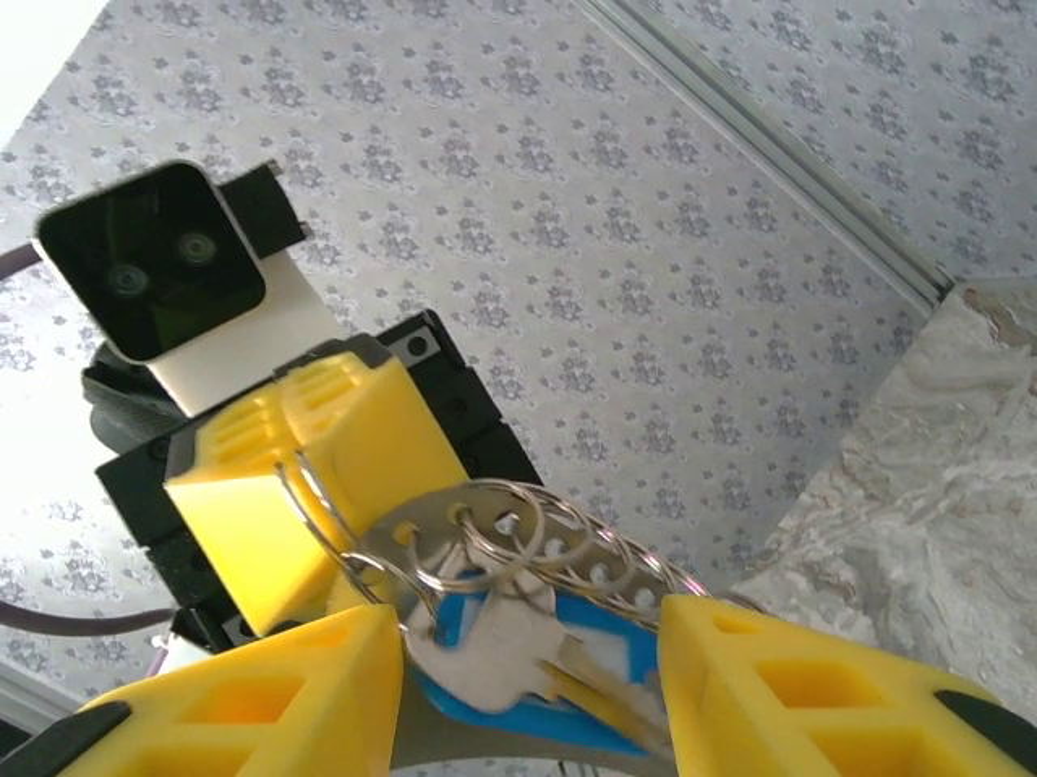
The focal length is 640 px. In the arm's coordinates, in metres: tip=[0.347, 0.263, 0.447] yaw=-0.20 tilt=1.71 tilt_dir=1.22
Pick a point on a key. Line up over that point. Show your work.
Key: at (519, 664)
Where the gripper would land: (547, 642)
Gap right in the image ≈ -0.005 m
Gap up in the image ≈ -0.001 m
Image right, in the arm's axes = (cos(yaw), sin(yaw)) = (cos(-0.20), sin(-0.20)) = (0.980, -0.199)
Image up, in the arm's axes = (-sin(yaw), cos(yaw)) = (0.199, 0.980)
Move = gap right × image right + gap up × image up = -0.005 × (0.980, -0.199) + (-0.001) × (0.199, 0.980) = (-0.005, 0.000) m
New position = tip + move = (0.347, 0.263) + (-0.005, 0.000) = (0.342, 0.263) m
Length of the move = √((-0.005)² + 0.000²) = 0.005 m
Already lined up (within 0.02 m)? 0.005 < 0.02, so yes
